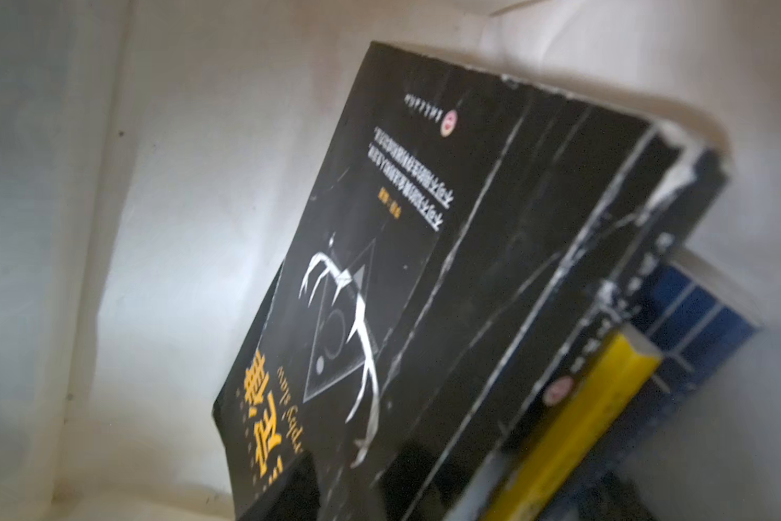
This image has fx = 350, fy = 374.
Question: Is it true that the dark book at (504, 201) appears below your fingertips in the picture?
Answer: no

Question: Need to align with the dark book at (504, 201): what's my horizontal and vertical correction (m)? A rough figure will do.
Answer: 0.02 right, 0.06 up

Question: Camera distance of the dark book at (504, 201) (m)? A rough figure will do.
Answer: 0.08

